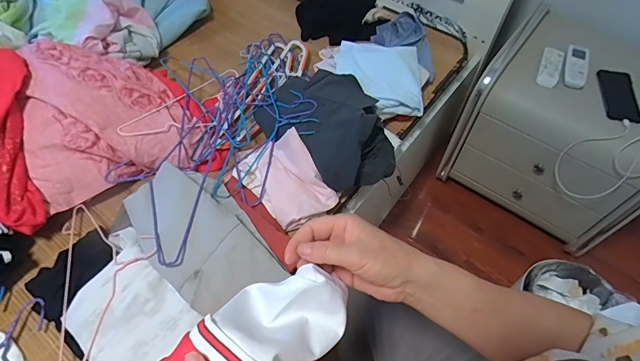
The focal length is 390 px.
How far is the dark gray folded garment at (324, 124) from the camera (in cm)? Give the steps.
Endpoints: (287, 79), (380, 180)
Real span: about 30.1 cm
Apparent span = sqrt((380 - 287)^2 + (180 - 79)^2) = 137 px
Distance = focal length * real span / apparent span = 390 * 30.1 / 137 = 85.7 cm
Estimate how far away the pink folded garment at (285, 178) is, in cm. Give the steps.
Endpoints: (256, 150), (303, 223)
Real span: about 17.7 cm
Apparent span = sqrt((303 - 256)^2 + (223 - 150)^2) = 87 px
Distance = focal length * real span / apparent span = 390 * 17.7 / 87 = 79.3 cm
